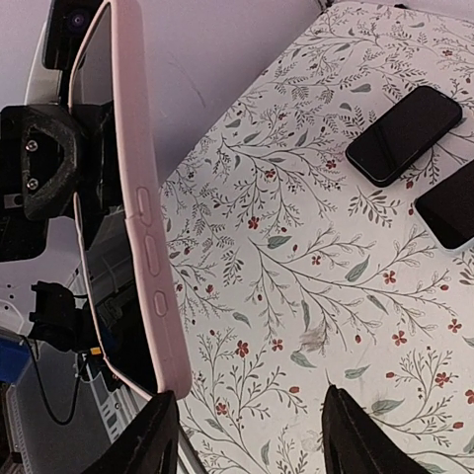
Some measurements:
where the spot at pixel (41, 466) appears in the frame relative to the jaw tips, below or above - Below.
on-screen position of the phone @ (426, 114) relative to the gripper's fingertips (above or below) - Above.
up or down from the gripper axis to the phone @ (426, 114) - Up.
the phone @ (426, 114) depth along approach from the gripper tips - 30.9 cm.
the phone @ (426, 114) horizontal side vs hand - Right.
